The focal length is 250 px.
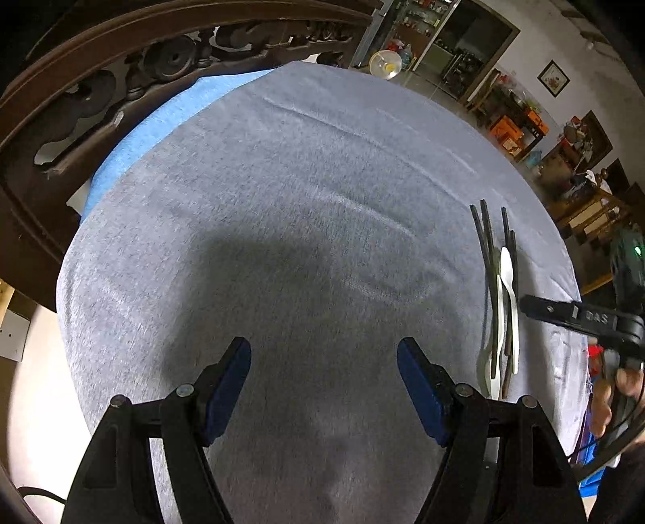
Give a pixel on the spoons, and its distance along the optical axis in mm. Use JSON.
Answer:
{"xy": [506, 281], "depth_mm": 209}

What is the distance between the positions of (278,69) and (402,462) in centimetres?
45.0

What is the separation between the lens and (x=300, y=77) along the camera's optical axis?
258 millimetres

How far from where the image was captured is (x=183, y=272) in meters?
0.126

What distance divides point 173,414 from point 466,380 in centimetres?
18.7

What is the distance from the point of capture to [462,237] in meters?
0.215

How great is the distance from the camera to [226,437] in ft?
0.328

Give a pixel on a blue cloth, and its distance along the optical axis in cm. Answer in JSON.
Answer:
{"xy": [161, 120], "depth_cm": 15.9}

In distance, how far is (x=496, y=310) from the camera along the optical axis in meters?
0.193

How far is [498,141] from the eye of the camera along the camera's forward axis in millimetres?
2544

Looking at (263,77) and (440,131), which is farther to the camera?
(440,131)

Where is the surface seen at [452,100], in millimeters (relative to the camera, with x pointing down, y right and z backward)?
(-2689, 1992, -2619)

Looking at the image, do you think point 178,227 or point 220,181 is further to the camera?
point 220,181

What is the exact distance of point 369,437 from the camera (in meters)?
0.120

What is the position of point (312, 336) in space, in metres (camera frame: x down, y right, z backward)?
(0.033, -0.005, -0.135)

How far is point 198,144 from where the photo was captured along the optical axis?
16.3 centimetres

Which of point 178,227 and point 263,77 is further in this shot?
point 263,77

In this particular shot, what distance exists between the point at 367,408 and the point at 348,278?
81 mm

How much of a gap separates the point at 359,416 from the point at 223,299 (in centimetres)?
10.1
